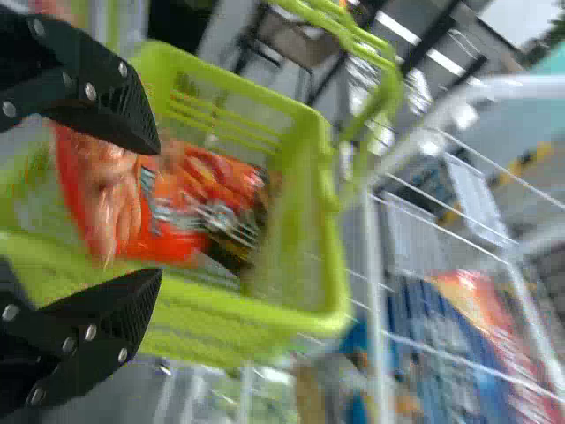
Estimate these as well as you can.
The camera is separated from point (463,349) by 38.3cm.
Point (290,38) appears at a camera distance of 175.0cm.
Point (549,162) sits 168.4cm from the camera.
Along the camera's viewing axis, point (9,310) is 9.2cm out.
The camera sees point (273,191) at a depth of 46.5cm.
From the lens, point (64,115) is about 12.7cm away.
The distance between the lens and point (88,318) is 11.6cm.
